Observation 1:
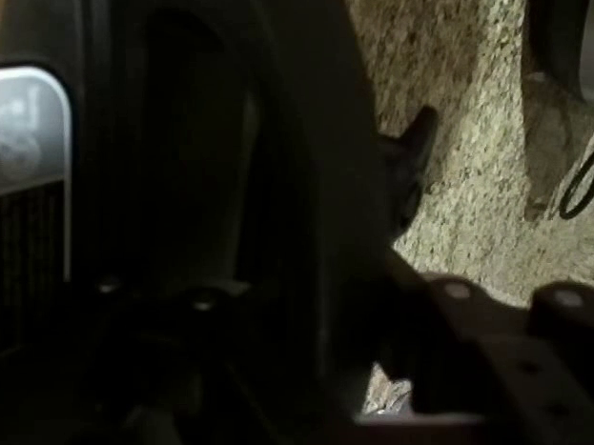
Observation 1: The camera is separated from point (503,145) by 56.1 cm.
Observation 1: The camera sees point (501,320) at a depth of 13.7 cm.
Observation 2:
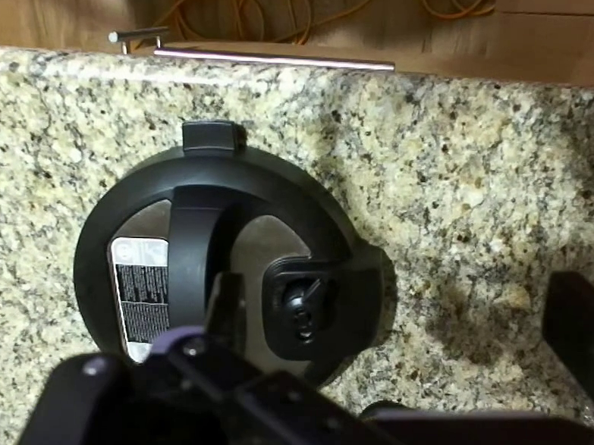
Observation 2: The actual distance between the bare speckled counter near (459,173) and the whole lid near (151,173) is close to 22.1 cm.
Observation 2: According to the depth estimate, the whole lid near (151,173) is 38.9 cm from the camera.
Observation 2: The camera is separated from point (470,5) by 114.4 cm.
